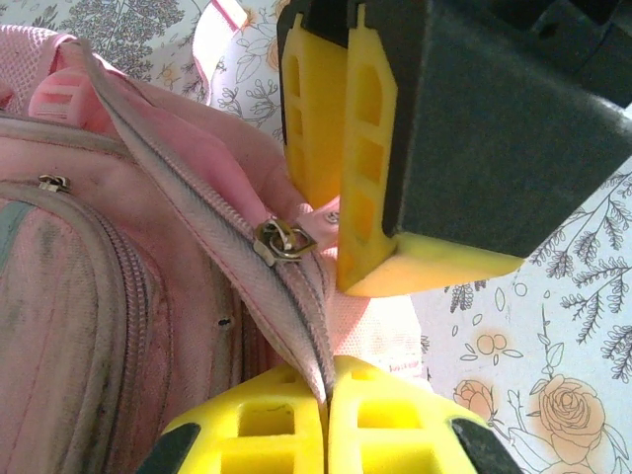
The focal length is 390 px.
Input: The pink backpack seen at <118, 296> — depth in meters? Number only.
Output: 0.113
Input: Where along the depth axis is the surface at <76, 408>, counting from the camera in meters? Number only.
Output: 0.106
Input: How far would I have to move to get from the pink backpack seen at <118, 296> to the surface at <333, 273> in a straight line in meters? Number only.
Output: 0.064
